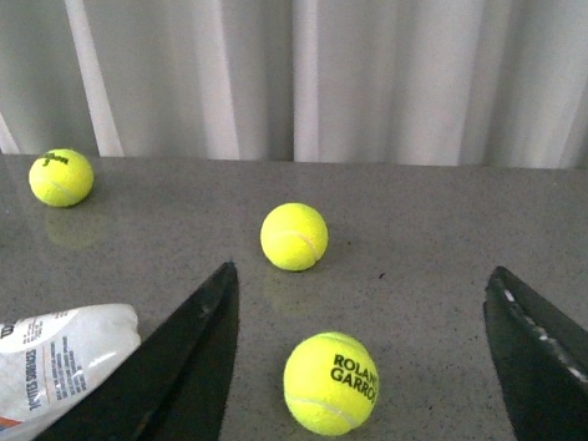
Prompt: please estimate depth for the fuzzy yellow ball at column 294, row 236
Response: About 46.9 centimeters

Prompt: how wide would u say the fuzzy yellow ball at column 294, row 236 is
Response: About 6.5 centimeters

